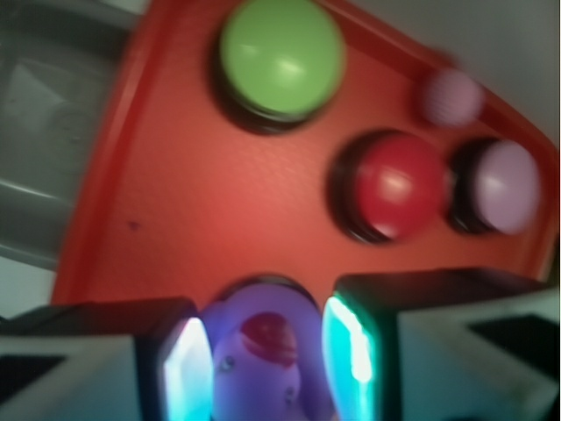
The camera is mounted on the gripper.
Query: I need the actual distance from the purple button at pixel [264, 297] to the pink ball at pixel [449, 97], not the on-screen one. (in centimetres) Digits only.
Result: 18.8
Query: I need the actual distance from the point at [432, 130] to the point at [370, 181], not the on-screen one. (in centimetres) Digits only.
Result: 8.8
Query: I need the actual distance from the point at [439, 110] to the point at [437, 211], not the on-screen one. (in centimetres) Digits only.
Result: 7.4
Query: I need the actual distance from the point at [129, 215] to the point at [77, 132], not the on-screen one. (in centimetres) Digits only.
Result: 6.2
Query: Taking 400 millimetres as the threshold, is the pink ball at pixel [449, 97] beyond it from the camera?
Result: no
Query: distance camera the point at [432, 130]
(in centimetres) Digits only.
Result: 22.3
